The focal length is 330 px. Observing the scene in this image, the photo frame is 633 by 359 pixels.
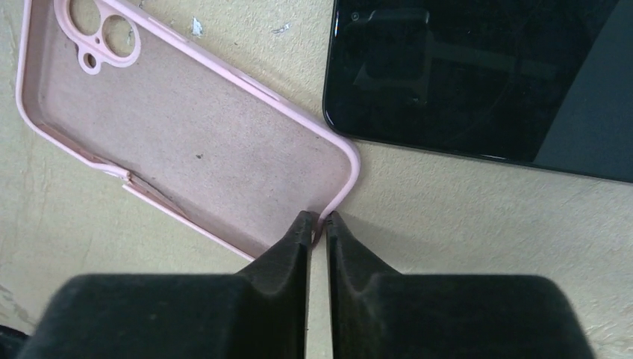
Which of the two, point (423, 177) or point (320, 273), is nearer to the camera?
point (423, 177)

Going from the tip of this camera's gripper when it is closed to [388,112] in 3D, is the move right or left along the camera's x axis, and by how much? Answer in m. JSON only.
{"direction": "right", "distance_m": 0.027}

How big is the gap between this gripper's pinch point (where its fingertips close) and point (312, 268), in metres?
0.03

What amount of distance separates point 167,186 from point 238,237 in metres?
0.04

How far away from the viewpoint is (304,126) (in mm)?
137

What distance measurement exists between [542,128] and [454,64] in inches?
1.55

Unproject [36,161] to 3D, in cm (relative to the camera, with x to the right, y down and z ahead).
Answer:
(-15.6, -1.3, 17.4)

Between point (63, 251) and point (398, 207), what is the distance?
201mm

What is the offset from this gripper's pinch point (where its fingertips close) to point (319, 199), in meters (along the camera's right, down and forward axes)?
(0.000, -0.009, 0.000)

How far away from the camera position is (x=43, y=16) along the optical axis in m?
0.14

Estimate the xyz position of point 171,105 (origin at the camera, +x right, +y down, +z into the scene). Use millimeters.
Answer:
(-69, -36, 146)

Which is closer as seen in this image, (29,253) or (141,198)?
(141,198)

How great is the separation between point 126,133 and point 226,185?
2.17 inches

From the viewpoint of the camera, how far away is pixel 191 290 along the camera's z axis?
0.03 metres

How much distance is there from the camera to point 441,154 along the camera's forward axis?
13.0cm

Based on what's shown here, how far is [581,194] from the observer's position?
12.7 cm

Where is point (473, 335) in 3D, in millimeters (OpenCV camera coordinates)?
(15, 14, 31)

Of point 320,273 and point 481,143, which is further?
point 320,273

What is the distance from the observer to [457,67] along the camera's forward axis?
11.3 cm

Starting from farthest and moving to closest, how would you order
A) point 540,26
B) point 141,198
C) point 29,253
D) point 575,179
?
point 29,253 > point 141,198 > point 575,179 > point 540,26

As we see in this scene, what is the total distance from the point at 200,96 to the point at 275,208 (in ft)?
0.20

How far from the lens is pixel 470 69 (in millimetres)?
112

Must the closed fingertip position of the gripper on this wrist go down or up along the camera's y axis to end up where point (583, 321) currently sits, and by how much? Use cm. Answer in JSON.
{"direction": "down", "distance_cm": 4.7}

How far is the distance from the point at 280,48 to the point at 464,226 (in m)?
0.11

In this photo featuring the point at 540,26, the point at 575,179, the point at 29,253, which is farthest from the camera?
the point at 29,253

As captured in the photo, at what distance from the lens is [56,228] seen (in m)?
0.19

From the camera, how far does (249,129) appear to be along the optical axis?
143mm
